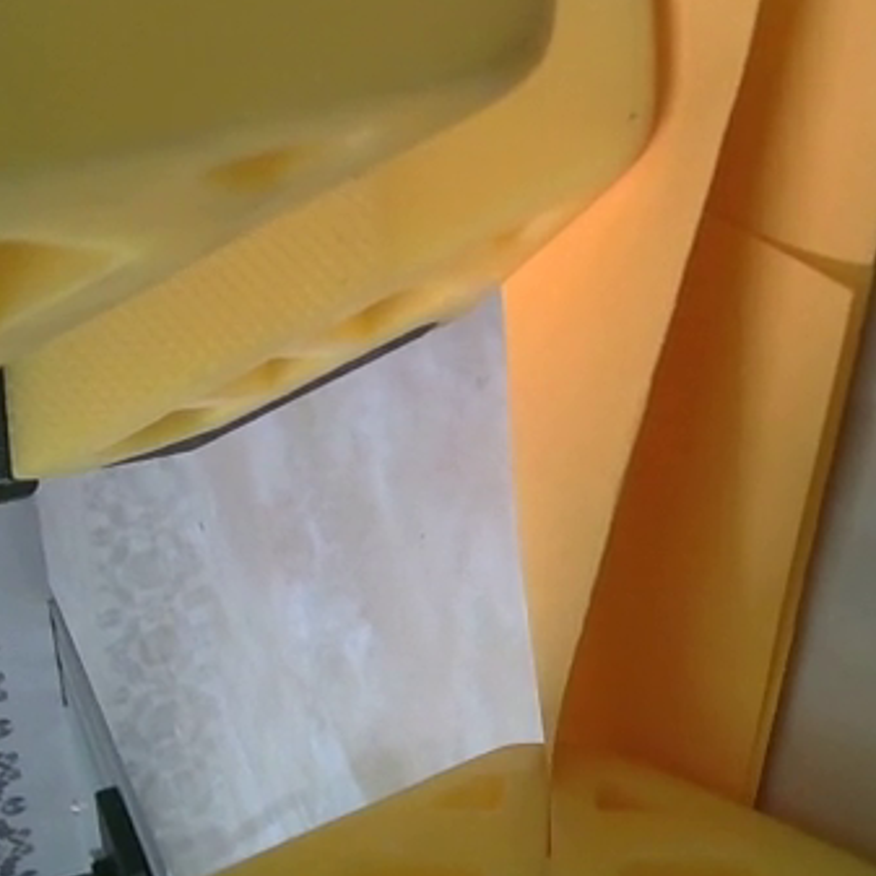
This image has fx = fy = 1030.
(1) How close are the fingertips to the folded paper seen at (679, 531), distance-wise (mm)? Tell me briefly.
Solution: Measured at the fingertips, my distance to the folded paper seen at (679, 531) is 30 millimetres.
